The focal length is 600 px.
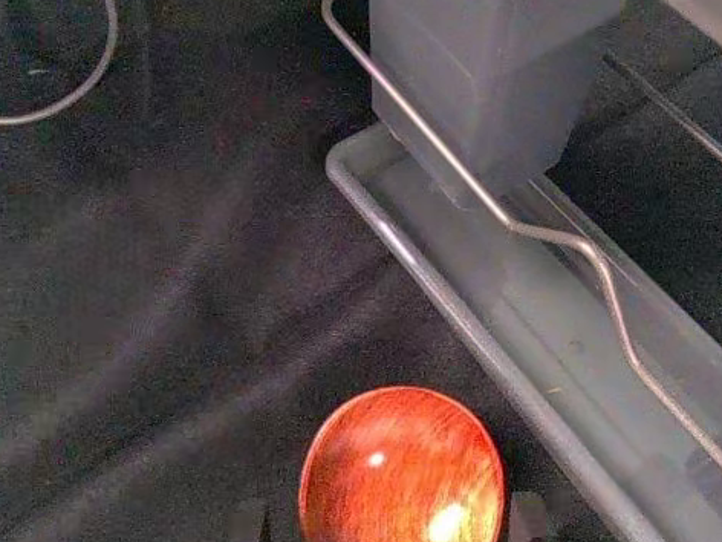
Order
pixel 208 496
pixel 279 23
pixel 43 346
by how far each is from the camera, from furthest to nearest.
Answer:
pixel 279 23 > pixel 43 346 > pixel 208 496

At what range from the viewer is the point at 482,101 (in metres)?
0.16

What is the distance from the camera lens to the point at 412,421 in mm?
184

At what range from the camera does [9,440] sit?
8.27 inches

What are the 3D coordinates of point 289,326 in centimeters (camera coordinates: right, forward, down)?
(-2.7, 22.9, 2.1)

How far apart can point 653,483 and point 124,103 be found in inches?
10.51

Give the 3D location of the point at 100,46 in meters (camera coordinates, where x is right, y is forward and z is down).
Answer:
(-0.130, 0.300, -0.112)

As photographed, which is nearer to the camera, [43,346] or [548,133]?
[548,133]

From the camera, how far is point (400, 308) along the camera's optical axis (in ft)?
0.76

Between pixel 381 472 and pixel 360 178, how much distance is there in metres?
0.12

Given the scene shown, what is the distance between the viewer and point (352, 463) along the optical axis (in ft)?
0.60

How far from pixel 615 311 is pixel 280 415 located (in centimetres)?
12.4

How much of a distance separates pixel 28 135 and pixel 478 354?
0.22 metres

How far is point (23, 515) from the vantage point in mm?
198

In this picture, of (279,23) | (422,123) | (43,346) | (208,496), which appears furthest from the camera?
(279,23)

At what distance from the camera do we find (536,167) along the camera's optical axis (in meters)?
0.20

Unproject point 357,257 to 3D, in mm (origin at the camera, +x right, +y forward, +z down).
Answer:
(-2, 243, -5)

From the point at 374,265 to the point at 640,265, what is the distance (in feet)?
0.34

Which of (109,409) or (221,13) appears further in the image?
(221,13)

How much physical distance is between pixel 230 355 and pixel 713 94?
0.24m

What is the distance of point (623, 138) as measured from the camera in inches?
10.37

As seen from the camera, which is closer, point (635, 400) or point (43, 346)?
point (635, 400)

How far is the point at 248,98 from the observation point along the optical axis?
283mm
